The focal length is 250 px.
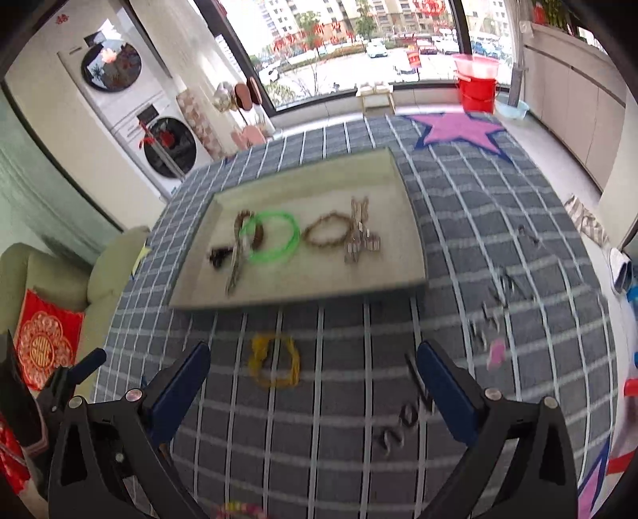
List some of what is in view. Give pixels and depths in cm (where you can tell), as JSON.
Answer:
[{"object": "shallow pale tray", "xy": [319, 176], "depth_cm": 32.7}, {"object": "green ring bracelet", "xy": [273, 236]}, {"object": "brown beaded bracelet", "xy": [329, 236]}, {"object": "yellow bracelet", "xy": [275, 361]}, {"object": "purple star", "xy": [459, 130], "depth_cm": 31.4}]

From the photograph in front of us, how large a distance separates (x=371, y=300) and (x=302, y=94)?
83.79 inches

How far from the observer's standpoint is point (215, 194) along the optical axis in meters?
0.374

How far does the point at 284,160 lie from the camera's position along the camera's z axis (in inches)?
16.47

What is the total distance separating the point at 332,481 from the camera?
0.142m

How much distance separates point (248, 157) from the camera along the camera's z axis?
1.591 ft

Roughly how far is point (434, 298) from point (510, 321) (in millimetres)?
76

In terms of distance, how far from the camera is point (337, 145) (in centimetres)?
38.9

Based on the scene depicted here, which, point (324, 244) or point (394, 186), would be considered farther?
point (394, 186)

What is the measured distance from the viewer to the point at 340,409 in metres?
0.176

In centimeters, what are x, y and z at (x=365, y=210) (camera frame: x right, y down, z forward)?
(6.2, -7.4, 27.8)

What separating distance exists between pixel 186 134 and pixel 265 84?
0.792 m

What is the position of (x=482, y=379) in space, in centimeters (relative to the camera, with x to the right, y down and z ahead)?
(13.4, 8.4, 14.6)

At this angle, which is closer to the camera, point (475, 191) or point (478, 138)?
point (475, 191)

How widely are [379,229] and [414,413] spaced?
0.608 ft

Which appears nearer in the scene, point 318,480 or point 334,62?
point 318,480

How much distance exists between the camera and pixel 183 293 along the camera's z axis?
11.46 inches

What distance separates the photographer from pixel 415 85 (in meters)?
1.349
